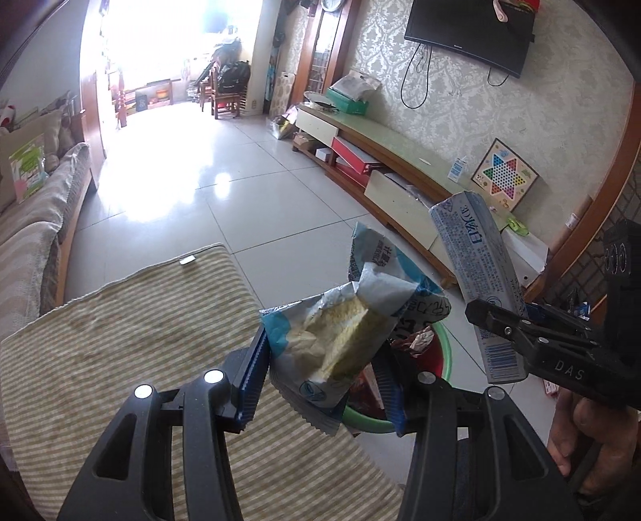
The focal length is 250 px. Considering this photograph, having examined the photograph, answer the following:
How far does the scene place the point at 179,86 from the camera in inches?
106.37

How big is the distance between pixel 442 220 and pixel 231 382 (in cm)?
16.0

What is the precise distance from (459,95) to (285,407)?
60.96 inches

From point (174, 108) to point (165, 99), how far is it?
62.3 centimetres

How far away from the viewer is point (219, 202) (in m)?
1.176

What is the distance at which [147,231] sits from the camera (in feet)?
3.123

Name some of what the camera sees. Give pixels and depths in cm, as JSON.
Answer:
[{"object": "green striped cloth", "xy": [120, 353], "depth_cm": 22.4}]

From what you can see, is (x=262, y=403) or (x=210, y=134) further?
(x=210, y=134)

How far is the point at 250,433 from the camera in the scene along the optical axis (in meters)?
0.212

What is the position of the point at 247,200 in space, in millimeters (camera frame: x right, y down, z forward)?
(-390, -368, 1227)

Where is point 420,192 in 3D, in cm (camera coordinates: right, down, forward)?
(47.0, -36.7, 106.4)

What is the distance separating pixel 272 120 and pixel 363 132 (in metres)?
1.167

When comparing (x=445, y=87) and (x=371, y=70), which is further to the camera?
(x=371, y=70)

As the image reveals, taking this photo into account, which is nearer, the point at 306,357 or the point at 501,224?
the point at 306,357

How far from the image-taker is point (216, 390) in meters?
0.067

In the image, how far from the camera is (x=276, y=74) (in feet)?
6.999

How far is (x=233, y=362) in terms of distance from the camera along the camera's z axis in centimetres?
8.3

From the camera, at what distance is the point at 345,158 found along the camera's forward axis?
1.282 meters
